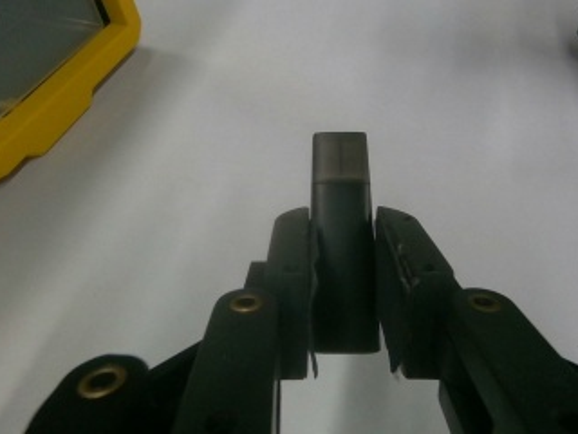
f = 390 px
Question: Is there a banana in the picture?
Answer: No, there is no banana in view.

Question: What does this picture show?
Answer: A black robotic gripper holds a small dark rectangular object above a pale surface, with part of a yellow-framed object in the upper left corner.

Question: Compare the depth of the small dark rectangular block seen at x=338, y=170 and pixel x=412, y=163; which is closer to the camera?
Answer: Out of the small dark rectangular block seen at x=338, y=170 and pixel x=412, y=163, closest to the camera is the small dark rectangular block seen at x=338, y=170.

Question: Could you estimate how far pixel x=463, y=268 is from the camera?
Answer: The camera depth at pixel x=463, y=268 is 7.8 inches.

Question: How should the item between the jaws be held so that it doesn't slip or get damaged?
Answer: Firmly but gently, by its sides.

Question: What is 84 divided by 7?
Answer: Twelve.

